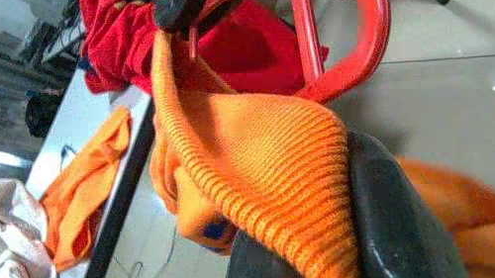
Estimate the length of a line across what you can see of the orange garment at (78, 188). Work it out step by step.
Actual size ≈ 18.9 cm
Edges: (53, 259), (101, 126)
Size in pixels = √((101 - 53)² + (259 - 126)²) = 141 px
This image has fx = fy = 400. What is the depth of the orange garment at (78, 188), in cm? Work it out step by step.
Depth = focal length × actual size / size in pixels = 400 × 18.9 / 141 = 53.6 cm
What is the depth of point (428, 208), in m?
0.066
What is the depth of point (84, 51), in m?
0.642
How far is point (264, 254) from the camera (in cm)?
6.0
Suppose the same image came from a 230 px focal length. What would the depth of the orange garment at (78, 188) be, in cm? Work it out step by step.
Depth = focal length × actual size / size in pixels = 230 × 18.9 / 141 = 30.8 cm
